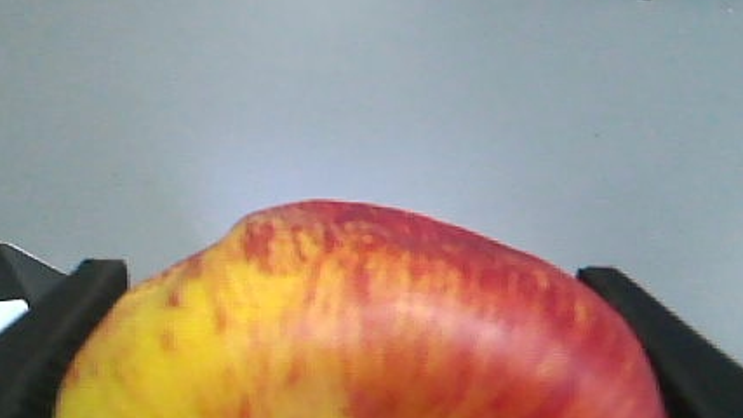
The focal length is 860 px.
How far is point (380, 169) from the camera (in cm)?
123.9
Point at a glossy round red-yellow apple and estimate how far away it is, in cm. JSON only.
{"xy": [355, 378], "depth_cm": 7.8}
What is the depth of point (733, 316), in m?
1.180
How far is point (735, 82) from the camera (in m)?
1.335
